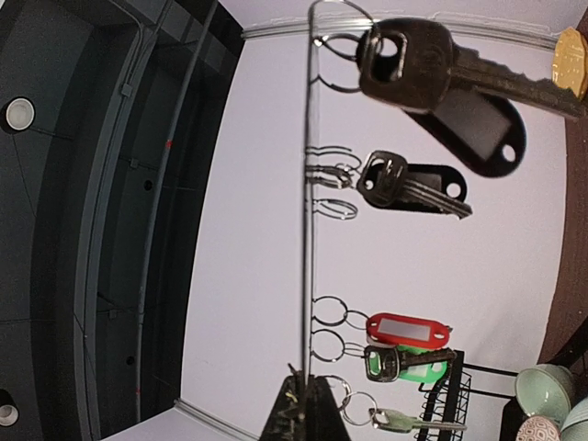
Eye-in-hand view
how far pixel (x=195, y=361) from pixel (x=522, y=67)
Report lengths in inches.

Around 48.9 in.

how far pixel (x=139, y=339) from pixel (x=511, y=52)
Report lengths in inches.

Around 129.6 in.

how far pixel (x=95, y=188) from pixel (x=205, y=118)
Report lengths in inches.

Around 57.3 in.

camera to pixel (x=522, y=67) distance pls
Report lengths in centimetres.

Around 57.3 cm.

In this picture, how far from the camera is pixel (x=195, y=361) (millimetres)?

Around 861 mm.

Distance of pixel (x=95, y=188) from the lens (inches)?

Around 74.7 in.

